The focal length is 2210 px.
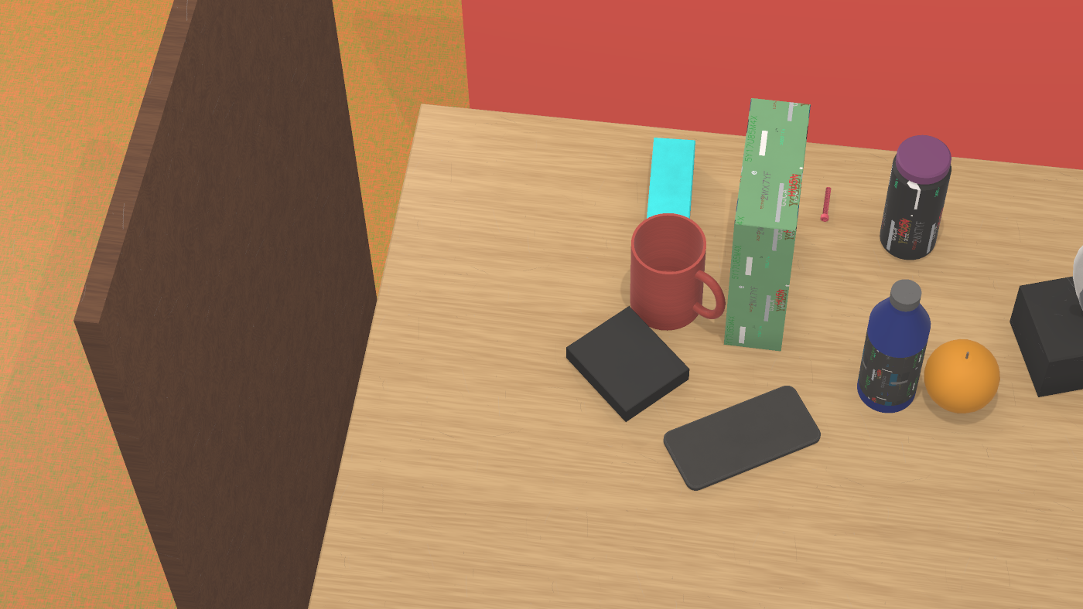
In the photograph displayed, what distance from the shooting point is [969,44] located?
277.6cm

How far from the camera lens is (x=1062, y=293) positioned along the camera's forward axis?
2.299 meters

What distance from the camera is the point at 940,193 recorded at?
7.602ft

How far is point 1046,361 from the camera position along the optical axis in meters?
2.264

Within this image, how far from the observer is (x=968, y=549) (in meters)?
2.217

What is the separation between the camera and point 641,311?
236.1cm

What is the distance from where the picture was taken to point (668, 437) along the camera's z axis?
7.506ft

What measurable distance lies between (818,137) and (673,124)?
0.196 m

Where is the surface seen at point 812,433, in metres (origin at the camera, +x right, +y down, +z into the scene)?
(0.281, 0.133, 2.287)

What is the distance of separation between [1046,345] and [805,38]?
691 mm

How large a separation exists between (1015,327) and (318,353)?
0.798 metres

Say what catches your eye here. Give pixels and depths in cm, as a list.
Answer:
- phone [741,437]: 228.5 cm
- mug [671,290]: 230.7 cm

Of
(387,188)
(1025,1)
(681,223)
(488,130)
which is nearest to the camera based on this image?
(681,223)

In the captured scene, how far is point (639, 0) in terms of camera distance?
9.177 ft

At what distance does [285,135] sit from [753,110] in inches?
19.00

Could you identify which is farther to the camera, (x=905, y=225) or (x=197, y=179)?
(x=905, y=225)

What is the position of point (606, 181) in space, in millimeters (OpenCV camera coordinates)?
(74, -139, 2484)

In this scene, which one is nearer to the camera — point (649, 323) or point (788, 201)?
point (788, 201)
